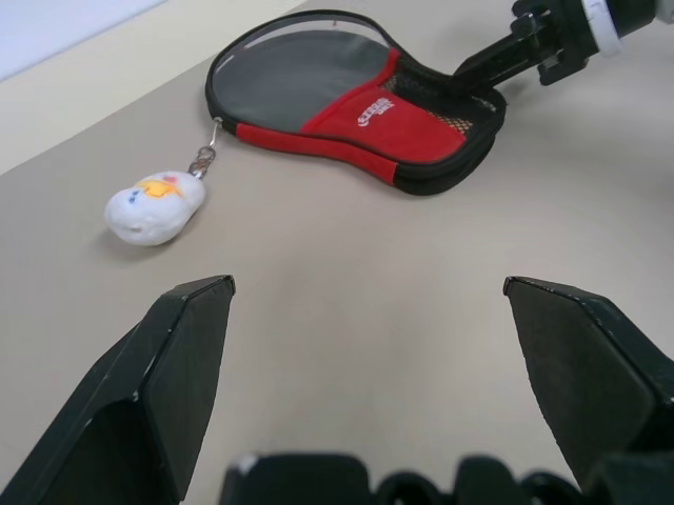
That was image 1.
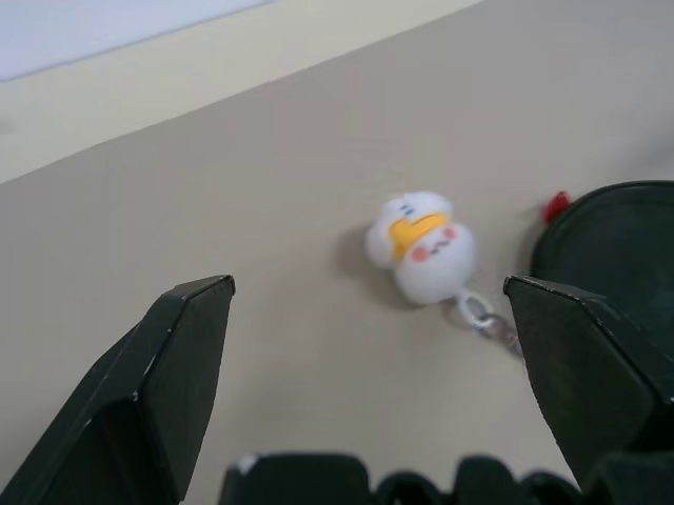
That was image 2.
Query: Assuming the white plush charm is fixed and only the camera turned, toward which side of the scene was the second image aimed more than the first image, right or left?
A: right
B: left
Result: B
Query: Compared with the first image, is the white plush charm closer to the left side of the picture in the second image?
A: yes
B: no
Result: B
